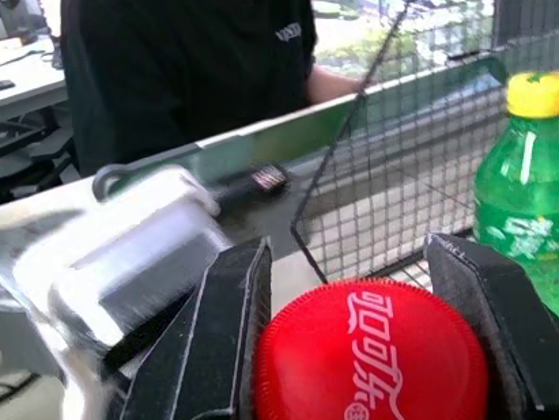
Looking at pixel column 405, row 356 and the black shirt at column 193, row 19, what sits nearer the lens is pixel column 405, row 356.
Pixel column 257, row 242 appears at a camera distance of 0.091m.
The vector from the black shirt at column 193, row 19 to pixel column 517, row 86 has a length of 0.582m.
